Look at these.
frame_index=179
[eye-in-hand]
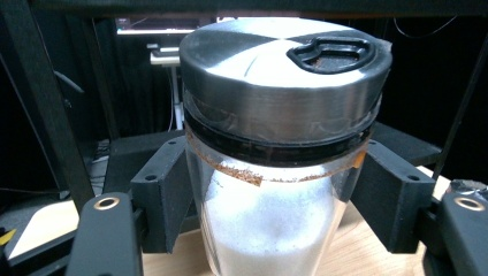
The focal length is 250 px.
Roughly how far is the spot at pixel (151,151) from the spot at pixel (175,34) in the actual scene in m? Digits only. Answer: 1.68
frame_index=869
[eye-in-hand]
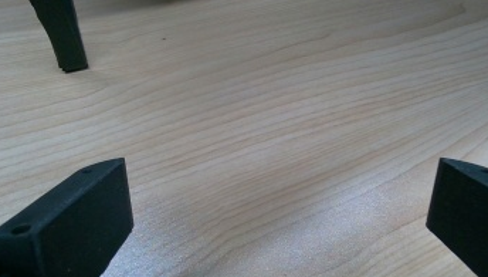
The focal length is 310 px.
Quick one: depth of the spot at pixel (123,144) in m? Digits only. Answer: 0.22
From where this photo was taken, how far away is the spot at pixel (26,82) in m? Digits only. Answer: 0.27
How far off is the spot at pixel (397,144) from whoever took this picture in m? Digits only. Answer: 0.22
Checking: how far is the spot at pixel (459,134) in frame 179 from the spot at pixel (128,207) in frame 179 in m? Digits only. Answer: 1.40
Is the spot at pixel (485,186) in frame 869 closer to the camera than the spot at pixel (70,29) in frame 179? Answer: Yes
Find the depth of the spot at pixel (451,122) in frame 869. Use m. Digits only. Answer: 0.24
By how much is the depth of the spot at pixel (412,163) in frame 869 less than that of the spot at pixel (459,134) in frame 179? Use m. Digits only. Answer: 0.87
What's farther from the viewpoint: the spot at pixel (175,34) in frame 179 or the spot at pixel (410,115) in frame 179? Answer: spot at pixel (175,34) in frame 179
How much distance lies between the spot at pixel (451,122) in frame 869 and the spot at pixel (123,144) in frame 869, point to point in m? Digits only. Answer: 0.25
